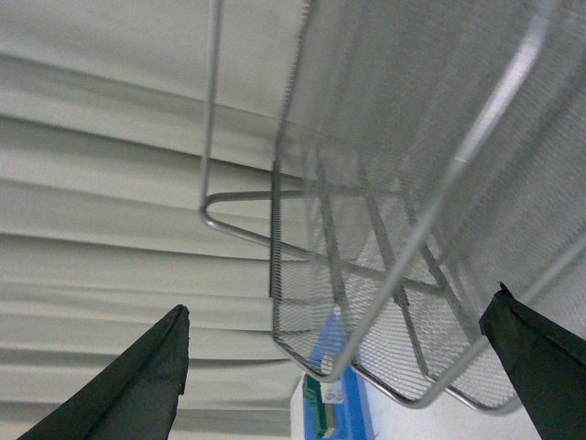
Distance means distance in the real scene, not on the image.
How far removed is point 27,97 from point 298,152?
1.012ft

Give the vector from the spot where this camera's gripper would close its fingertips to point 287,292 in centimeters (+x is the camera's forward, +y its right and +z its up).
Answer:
(20.2, -1.2, -3.4)

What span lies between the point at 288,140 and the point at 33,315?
0.547m

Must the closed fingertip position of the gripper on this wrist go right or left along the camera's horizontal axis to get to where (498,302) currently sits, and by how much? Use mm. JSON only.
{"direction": "right", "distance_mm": 46}

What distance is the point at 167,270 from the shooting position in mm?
596

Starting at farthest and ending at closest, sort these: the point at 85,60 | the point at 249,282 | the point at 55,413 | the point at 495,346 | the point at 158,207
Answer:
the point at 249,282 → the point at 158,207 → the point at 85,60 → the point at 495,346 → the point at 55,413

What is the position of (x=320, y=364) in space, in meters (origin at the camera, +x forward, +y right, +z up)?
(0.239, 0.018, -0.092)

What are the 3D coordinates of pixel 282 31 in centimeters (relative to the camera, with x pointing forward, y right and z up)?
(37.7, -1.1, 20.1)

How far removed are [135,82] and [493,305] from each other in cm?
41.4

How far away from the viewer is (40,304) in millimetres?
612

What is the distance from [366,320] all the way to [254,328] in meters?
0.591

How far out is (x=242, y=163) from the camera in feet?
1.554

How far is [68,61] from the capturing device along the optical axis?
38.0cm

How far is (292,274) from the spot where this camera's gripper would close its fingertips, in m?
0.217

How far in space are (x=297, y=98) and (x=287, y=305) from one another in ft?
0.822

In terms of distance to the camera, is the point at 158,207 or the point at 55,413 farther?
the point at 158,207

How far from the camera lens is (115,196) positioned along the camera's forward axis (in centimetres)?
48.3

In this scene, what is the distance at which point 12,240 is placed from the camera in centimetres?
52.0

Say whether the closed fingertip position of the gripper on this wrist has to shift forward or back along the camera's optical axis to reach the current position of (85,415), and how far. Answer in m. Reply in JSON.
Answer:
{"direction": "back", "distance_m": 0.038}

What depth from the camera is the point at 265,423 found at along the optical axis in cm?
95.0

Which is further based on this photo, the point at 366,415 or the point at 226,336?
the point at 226,336

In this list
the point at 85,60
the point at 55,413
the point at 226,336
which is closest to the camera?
the point at 55,413

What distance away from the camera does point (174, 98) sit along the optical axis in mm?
410

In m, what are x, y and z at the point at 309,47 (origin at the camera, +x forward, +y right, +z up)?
(0.379, 0.016, 0.185)

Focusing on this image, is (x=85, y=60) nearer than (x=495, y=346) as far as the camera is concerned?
No

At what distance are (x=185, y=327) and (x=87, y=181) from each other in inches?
17.43

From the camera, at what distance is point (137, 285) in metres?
0.608
